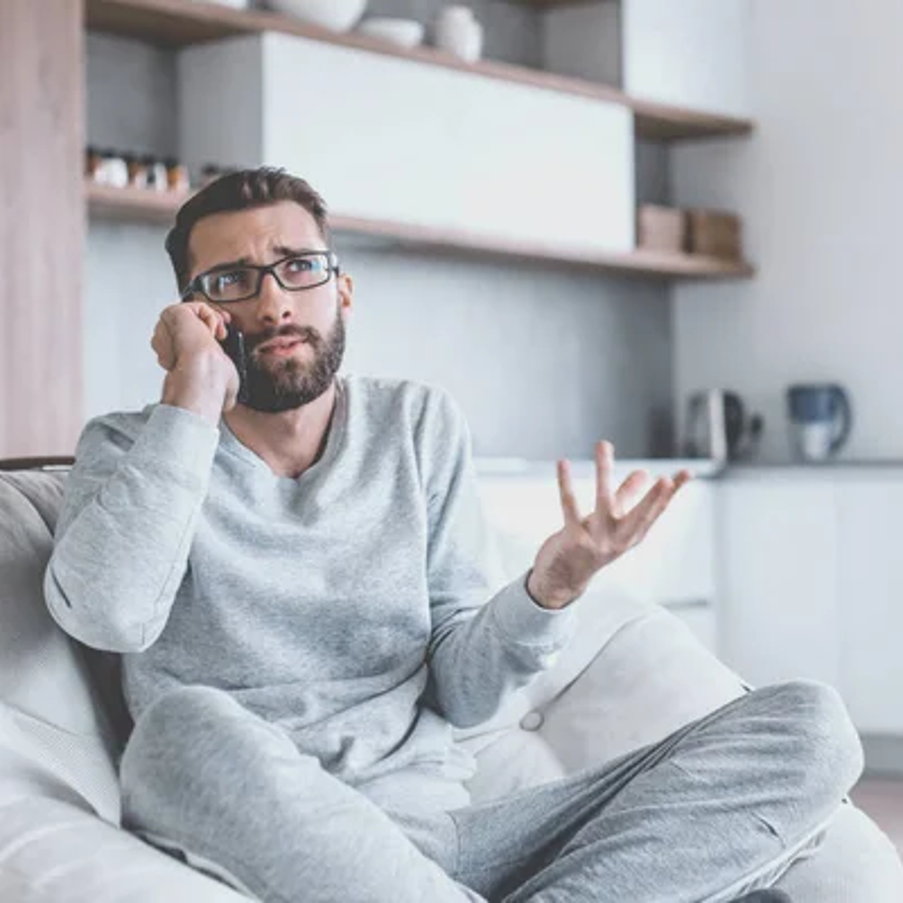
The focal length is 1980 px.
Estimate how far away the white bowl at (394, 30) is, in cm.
497.3
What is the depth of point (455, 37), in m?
5.20
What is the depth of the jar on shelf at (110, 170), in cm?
439.1
